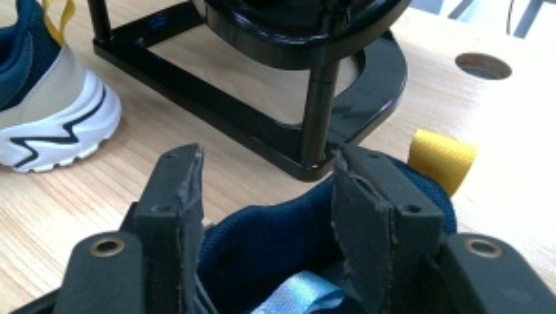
The distance from the camera to pixel (x=438, y=248) is 8 centimetres.
Pixel (x=296, y=143) and pixel (x=501, y=130) differ in depth, and the closer of them is pixel (x=296, y=143).
Of pixel (x=541, y=12) and pixel (x=484, y=307), the shallower in depth is pixel (x=484, y=307).
From the lens, pixel (x=499, y=254) is about 7 centimetres away.
Pixel (x=67, y=59) sits 26 centimetres from the camera.
Going straight from pixel (x=541, y=12) to pixel (x=296, y=143) covers 161 centimetres.
